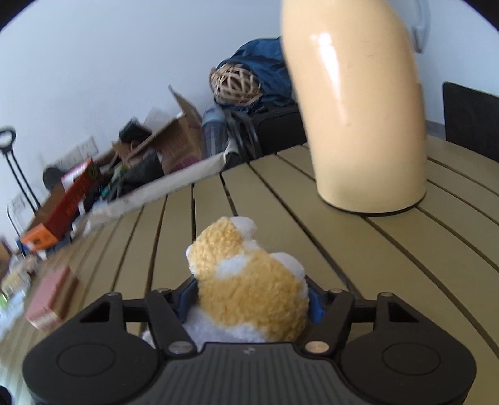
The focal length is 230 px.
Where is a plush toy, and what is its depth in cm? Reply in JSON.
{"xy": [249, 289], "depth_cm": 10.5}
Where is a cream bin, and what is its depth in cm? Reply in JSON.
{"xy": [358, 118], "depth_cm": 16.8}
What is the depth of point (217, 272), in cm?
11.9
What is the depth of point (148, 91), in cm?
80.0
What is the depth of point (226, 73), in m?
0.732
